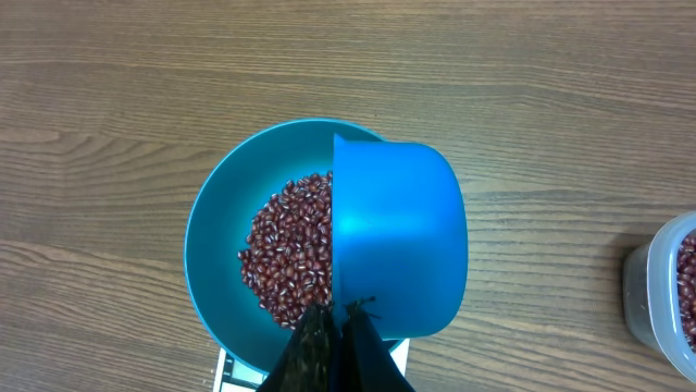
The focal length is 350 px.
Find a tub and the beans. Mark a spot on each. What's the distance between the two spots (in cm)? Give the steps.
Tub: pixel (665, 294), depth ≈ 22.1 cm
Beans: pixel (290, 250), depth ≈ 27.0 cm
Offset across the image ≈ 24.5 cm
Depth offset = 27.0 - 22.1 = 4.9 cm
Distance = √(offset across the image² + depth offset²) = √(24.5² + 4.9²) = 25.0 cm
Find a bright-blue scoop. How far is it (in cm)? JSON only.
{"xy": [397, 240], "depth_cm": 9.8}
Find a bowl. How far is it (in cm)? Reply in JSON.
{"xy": [218, 240], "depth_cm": 26.3}
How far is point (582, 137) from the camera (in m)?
0.323
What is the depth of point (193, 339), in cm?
31.6
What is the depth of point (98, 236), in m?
0.350
